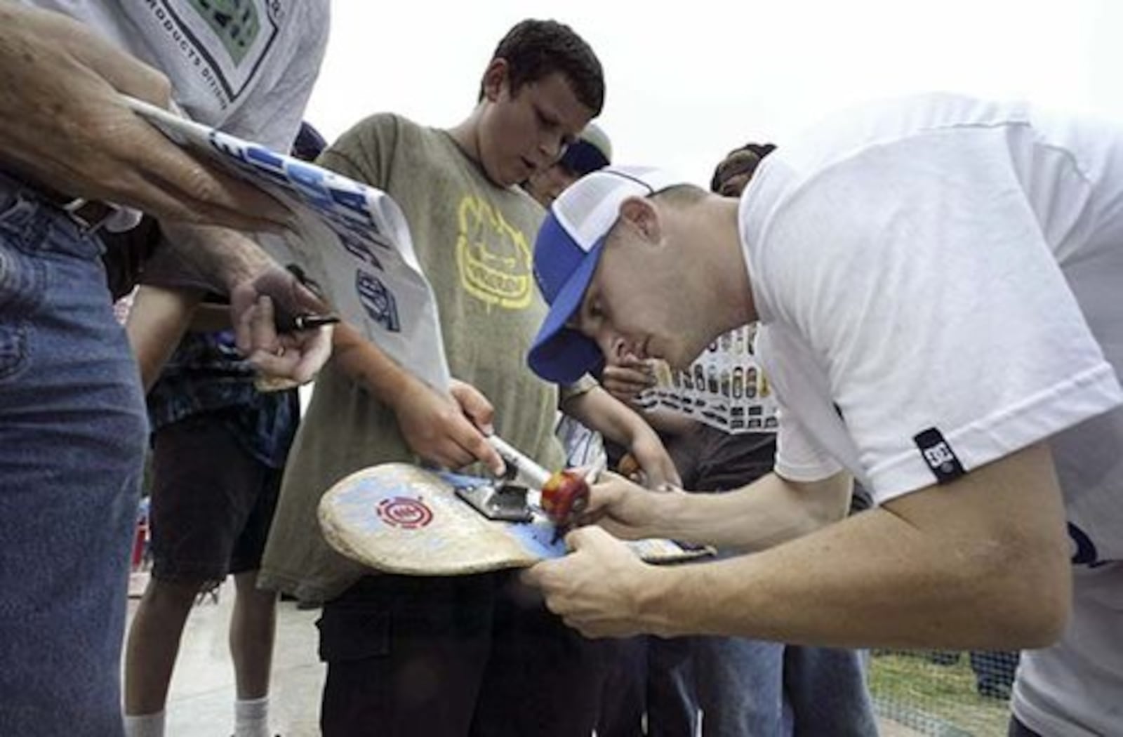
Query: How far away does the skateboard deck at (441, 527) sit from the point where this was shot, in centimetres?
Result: That's 133.3 cm.
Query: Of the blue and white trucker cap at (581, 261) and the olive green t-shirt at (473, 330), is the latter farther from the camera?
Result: yes
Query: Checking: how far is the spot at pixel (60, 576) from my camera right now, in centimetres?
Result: It's roughly 91.4 cm from the lens.
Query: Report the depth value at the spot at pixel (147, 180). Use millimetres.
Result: Roughly 887 mm from the viewpoint.
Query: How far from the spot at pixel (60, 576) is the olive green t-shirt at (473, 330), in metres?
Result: Close to 0.746 m.
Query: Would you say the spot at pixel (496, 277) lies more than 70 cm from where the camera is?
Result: yes
